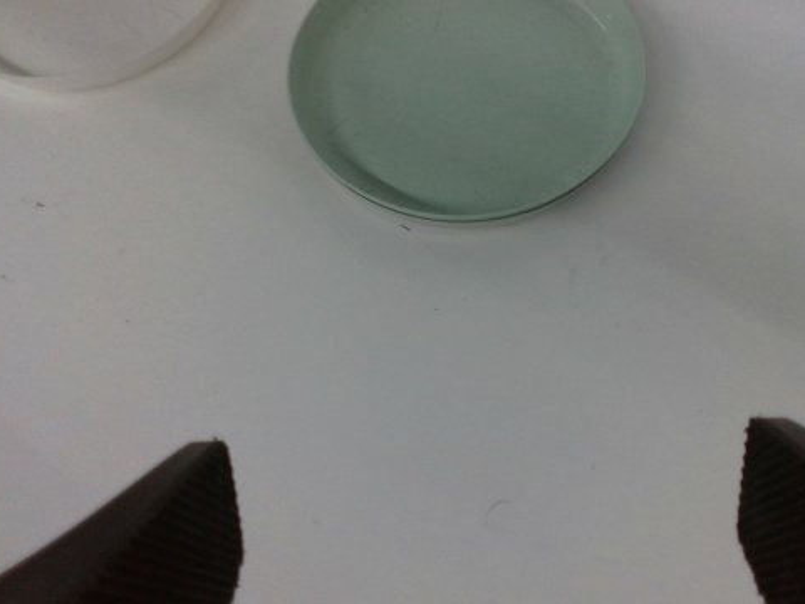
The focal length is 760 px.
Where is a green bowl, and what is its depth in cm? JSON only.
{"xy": [470, 93], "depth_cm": 41.3}
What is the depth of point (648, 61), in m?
0.42
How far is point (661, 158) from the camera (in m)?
0.40
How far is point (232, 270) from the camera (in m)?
0.38
